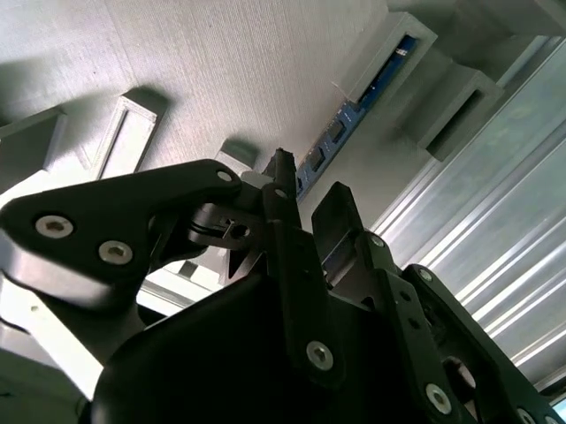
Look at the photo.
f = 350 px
(1) Say the depth of the ram located at x=354, y=111.
Solution: around 5.5 inches
(2) Say the depth of pixel x=359, y=243.
Solution: around 4.8 inches
(3) Say the depth of pixel x=381, y=226.
Solution: around 7.7 inches
(4) Say the depth of pixel x=290, y=271.
Solution: around 3.3 inches
